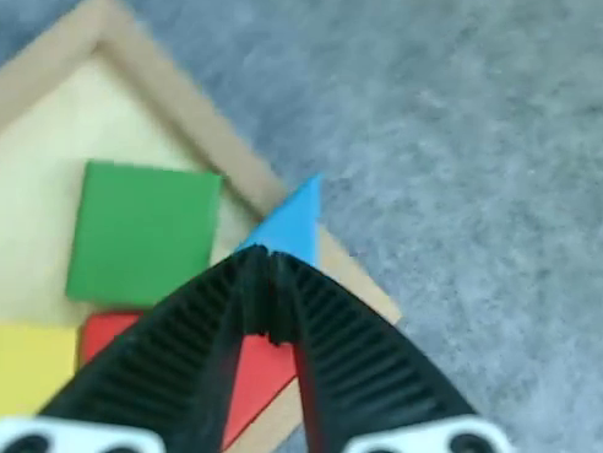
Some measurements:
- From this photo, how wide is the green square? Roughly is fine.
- approx. 3 cm
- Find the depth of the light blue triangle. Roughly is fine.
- approx. 14 cm
